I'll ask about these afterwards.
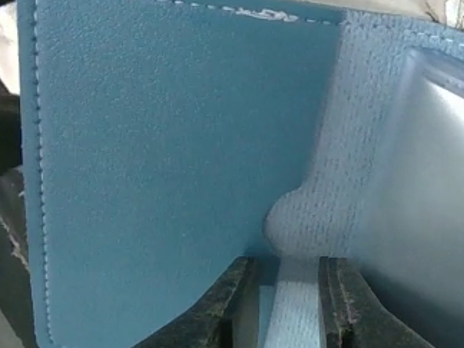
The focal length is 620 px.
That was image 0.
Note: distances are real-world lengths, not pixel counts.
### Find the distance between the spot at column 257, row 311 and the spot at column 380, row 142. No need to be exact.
They're about 0.05 m apart.

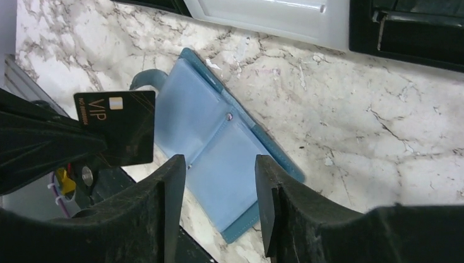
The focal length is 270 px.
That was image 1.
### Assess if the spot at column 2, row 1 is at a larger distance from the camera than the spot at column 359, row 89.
yep

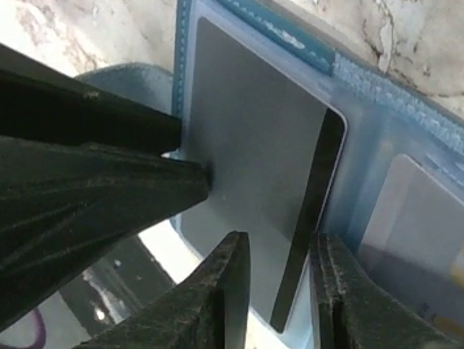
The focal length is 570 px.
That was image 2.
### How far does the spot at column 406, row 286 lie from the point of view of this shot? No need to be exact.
0.13 m or so.

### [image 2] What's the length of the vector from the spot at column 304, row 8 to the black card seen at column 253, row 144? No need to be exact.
The distance is about 0.04 m.

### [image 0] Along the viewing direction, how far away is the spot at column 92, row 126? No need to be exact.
Approximately 0.14 m.

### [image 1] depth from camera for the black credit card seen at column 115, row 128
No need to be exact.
It's 0.21 m away.

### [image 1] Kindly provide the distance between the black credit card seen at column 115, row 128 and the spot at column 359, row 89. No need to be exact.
approx 0.18 m

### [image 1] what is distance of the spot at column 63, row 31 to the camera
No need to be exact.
Its depth is about 0.41 m.

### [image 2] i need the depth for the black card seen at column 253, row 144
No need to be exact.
Roughly 0.16 m from the viewpoint.

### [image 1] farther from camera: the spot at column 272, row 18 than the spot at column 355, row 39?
yep

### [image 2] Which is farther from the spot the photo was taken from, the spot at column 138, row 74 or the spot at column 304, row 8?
It would be the spot at column 138, row 74.

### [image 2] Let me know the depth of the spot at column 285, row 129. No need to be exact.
Around 0.14 m.

